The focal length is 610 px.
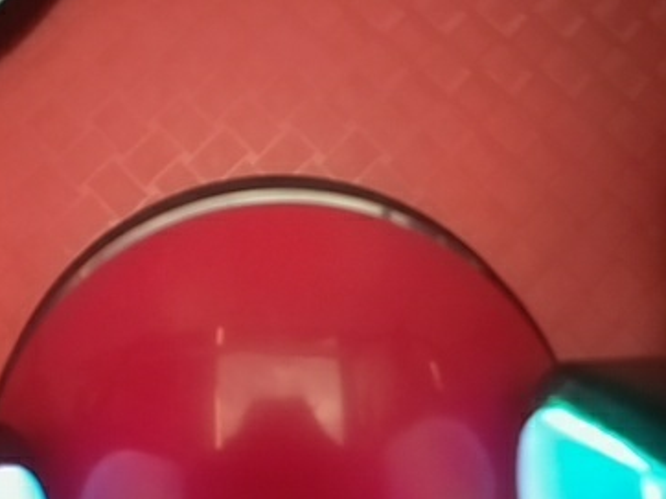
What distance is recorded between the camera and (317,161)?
0.11 meters

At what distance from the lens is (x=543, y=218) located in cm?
11.2

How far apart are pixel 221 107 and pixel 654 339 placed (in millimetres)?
89

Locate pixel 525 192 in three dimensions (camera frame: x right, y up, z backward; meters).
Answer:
(0.035, 0.010, -0.112)

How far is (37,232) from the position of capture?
3.86 inches

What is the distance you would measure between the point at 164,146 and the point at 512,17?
0.229 ft

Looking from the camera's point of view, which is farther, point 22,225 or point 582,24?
point 582,24

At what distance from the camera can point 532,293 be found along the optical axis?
0.11 meters

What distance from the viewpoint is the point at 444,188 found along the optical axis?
0.361ft

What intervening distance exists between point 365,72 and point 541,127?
0.03m

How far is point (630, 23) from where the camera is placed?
0.12 meters

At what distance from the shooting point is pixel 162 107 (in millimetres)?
104

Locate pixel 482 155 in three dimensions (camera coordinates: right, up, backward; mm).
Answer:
(27, 17, -112)

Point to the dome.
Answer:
(278, 383)

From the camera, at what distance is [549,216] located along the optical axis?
11.3cm

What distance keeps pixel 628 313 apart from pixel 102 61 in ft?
0.34
